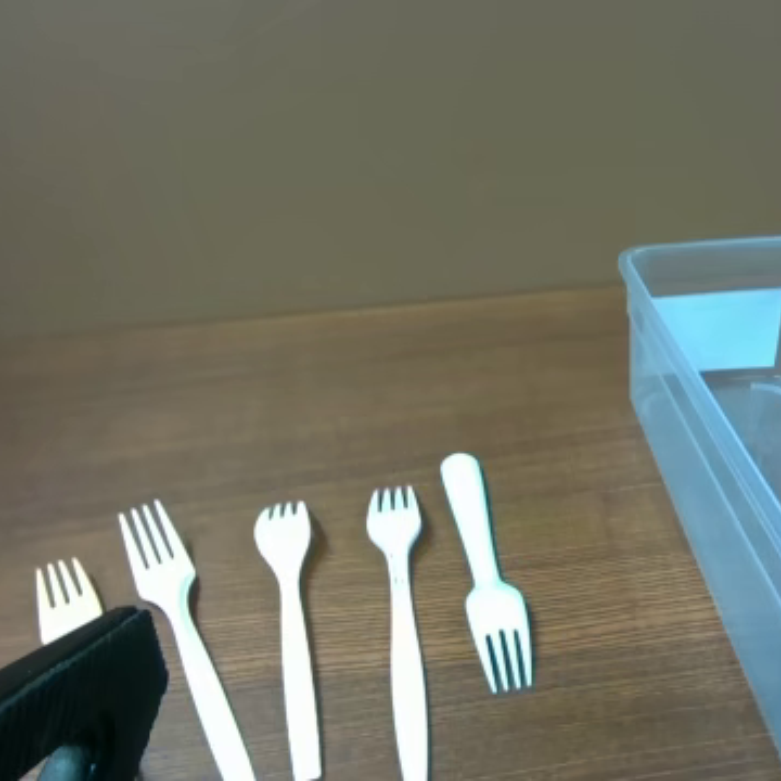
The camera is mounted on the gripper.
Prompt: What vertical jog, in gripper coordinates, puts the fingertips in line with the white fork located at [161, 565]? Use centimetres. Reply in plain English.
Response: The gripper's vertical error to the white fork located at [161, 565], expressed in its own frame, is 16.3 centimetres down.

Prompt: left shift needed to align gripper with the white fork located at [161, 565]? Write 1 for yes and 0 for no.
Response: 1

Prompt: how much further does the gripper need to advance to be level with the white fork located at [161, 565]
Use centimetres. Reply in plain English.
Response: Projected onto the approach axis, the distance from the fingertips to the white fork located at [161, 565] comes to 21.1 centimetres.

